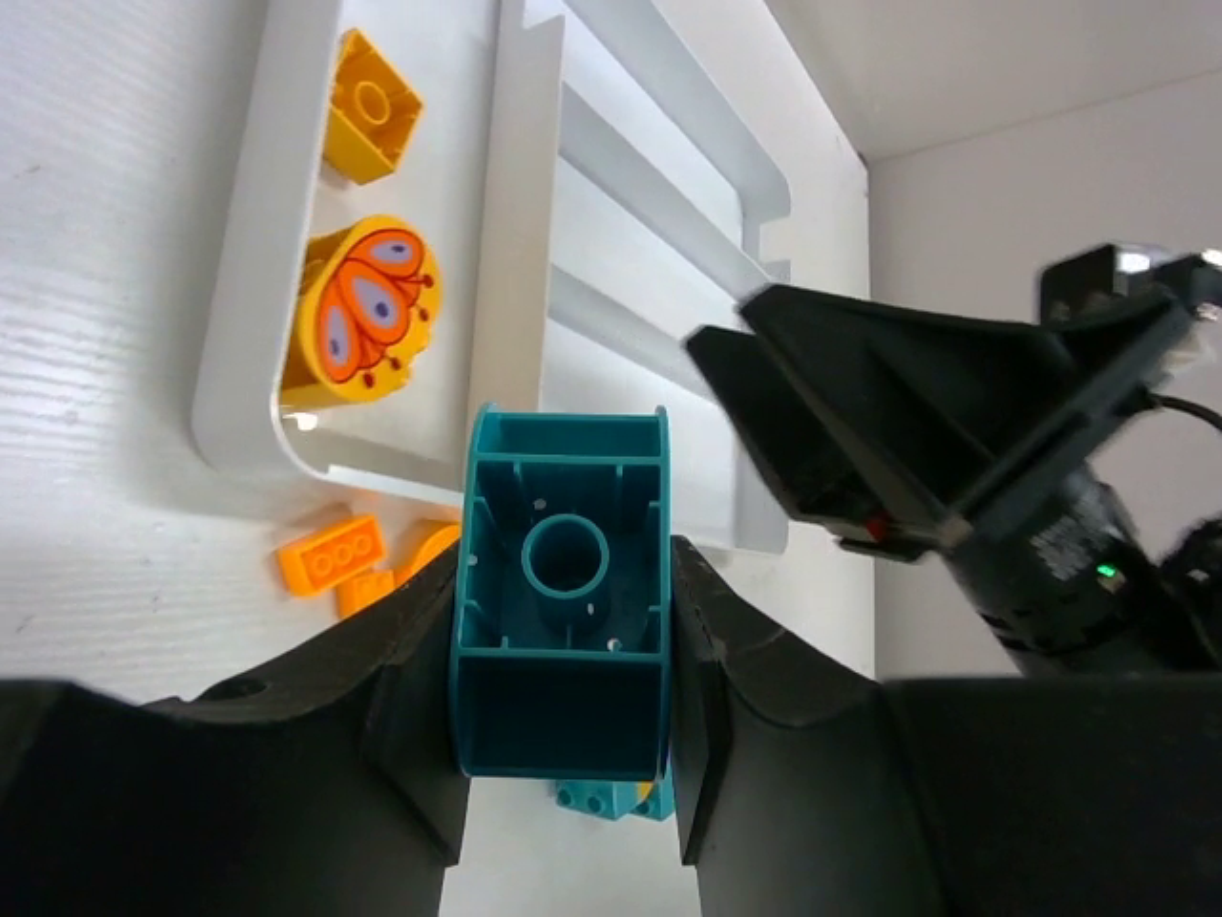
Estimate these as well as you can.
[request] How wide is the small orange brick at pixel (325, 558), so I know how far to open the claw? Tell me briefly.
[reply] 0.018 meters
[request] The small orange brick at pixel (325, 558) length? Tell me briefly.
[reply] Approximately 0.033 meters.
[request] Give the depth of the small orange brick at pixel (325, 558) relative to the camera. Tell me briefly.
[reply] It's 0.232 meters away.
